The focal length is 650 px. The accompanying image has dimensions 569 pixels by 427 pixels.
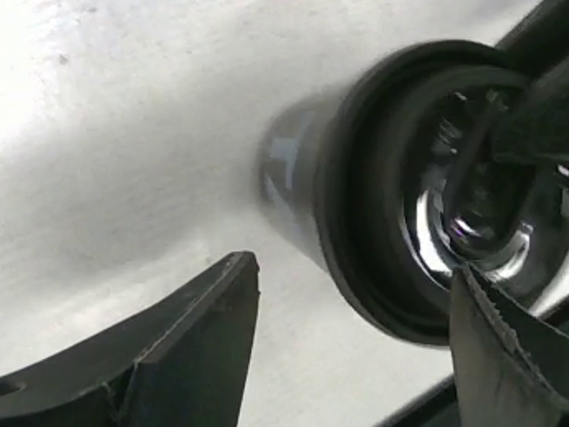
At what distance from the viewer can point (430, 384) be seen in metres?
0.310

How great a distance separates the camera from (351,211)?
0.173 meters

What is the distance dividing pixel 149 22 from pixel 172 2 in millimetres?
11

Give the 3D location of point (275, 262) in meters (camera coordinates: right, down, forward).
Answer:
(-0.003, 0.020, 0.271)

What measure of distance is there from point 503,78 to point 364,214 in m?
0.053

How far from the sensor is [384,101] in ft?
0.569

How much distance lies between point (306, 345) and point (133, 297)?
0.076 m

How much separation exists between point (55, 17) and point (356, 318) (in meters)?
0.168

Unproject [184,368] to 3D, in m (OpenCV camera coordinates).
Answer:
(-0.015, 0.023, 0.100)

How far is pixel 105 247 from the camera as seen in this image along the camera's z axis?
245mm

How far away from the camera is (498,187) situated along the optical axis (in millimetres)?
177

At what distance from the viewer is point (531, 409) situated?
0.070 m

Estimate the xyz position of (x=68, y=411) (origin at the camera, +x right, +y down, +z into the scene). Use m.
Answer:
(-0.021, 0.019, 0.068)

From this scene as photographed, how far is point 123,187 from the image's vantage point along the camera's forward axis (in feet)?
0.803

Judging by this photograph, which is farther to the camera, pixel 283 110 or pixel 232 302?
pixel 283 110

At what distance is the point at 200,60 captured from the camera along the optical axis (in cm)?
24.9

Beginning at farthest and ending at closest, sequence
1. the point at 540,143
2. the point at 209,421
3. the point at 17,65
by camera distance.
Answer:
the point at 17,65, the point at 540,143, the point at 209,421

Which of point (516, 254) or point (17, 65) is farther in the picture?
point (17, 65)

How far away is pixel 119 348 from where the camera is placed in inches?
3.73

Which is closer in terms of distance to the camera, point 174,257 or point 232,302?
point 232,302

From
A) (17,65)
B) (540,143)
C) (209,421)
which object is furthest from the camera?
(17,65)

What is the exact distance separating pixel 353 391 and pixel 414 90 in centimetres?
16.7

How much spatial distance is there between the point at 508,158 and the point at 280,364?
0.145 metres
